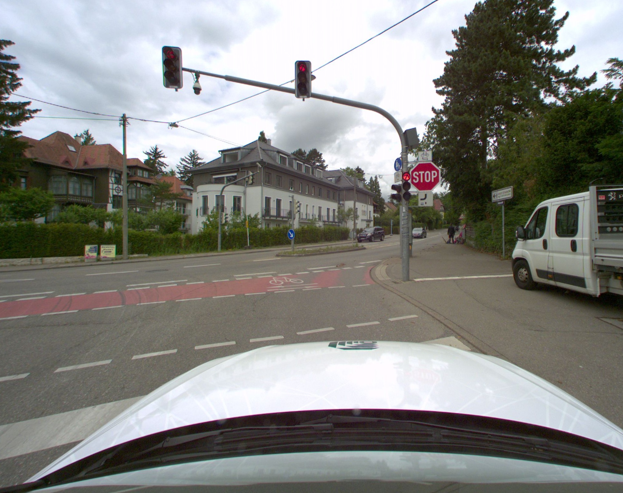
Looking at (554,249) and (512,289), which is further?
(512,289)

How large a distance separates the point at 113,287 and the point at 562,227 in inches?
446

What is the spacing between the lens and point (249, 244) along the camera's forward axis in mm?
28306

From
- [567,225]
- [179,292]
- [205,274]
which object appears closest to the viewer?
[567,225]

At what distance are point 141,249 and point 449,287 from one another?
23367mm

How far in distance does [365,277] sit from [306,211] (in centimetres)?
3612

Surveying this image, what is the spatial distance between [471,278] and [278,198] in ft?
108

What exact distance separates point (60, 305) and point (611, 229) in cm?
1096

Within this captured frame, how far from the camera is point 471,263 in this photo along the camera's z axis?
1154 centimetres

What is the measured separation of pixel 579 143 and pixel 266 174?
1303 inches

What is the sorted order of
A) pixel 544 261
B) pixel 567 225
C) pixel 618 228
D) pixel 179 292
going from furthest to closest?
pixel 179 292 > pixel 544 261 > pixel 567 225 > pixel 618 228

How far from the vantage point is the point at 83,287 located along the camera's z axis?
9398 mm

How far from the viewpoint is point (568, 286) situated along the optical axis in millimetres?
5222

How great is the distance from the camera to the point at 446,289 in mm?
7217

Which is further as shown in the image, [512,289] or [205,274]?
[205,274]

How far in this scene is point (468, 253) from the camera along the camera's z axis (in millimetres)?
15176

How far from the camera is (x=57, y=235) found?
2212cm

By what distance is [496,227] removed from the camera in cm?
1417

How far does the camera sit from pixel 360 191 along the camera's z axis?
61.1m

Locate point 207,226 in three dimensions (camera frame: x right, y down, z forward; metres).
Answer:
(-10.64, -2.13, 32.62)

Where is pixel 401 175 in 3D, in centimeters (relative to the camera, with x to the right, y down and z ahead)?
(275, -213, 864)

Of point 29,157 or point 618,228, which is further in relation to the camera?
point 29,157

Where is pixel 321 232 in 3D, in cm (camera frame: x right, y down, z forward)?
(132, -166, 3562)
